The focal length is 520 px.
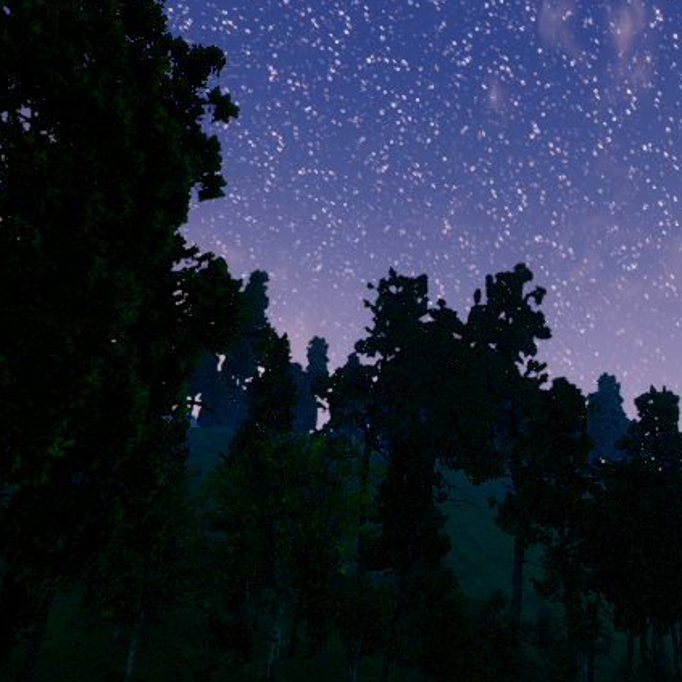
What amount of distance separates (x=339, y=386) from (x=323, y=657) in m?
32.8

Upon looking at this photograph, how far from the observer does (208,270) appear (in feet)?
62.5

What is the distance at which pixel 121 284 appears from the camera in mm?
11803

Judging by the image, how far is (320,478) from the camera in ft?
148

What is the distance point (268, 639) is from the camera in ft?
218

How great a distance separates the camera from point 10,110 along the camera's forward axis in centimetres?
1165

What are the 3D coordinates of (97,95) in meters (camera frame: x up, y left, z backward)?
(5.63, 5.59, -11.00)

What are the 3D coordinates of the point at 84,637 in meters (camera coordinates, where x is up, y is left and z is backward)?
(-29.74, 26.23, -52.78)

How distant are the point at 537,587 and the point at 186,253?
168 ft

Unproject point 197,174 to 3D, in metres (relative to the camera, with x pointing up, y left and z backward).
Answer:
(7.53, 6.52, -22.21)

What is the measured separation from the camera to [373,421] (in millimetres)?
78005

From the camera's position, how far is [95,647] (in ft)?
166

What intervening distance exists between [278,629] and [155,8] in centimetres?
4626

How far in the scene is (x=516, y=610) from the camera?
7528cm

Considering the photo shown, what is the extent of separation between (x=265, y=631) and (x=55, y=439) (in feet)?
232

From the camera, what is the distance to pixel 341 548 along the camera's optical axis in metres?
42.9
